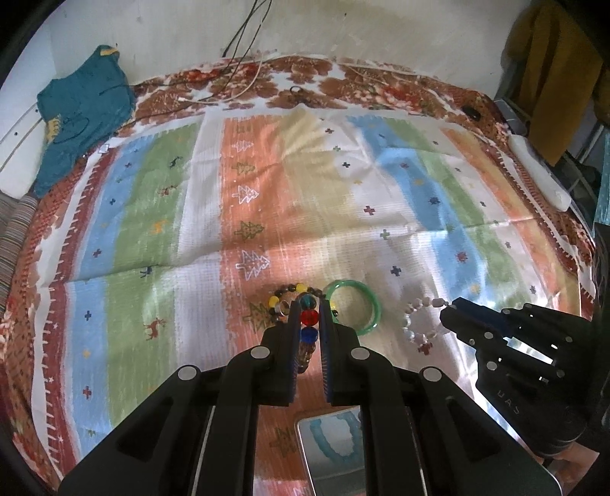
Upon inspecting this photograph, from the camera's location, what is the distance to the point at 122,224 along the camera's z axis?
30.0 cm

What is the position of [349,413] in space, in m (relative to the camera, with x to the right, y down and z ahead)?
(0.045, 0.178, 0.210)

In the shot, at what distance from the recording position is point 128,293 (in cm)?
24.4

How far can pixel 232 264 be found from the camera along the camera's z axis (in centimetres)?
28.5

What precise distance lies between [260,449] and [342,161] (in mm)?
469

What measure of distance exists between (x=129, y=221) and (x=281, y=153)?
1.007 ft

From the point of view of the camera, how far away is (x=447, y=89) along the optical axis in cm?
72.4

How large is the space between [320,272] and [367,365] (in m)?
0.233

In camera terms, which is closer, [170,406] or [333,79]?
[170,406]

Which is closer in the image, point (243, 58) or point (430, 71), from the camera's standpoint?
point (243, 58)

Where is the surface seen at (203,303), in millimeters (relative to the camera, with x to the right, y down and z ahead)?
(-129, 63, 260)

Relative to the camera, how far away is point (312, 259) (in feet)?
1.004

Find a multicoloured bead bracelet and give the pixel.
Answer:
[308, 316]

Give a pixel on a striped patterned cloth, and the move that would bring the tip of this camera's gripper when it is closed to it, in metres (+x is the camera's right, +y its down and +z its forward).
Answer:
(305,198), offset (-0.006, -0.118, 0.233)

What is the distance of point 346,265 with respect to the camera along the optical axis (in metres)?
0.313

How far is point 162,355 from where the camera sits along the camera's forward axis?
216 millimetres

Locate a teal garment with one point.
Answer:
(82, 111)

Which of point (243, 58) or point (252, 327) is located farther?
point (243, 58)

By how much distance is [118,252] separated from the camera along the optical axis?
274 mm

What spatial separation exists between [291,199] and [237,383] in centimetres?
32.1

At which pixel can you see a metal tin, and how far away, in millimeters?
(335, 450), 184 millimeters
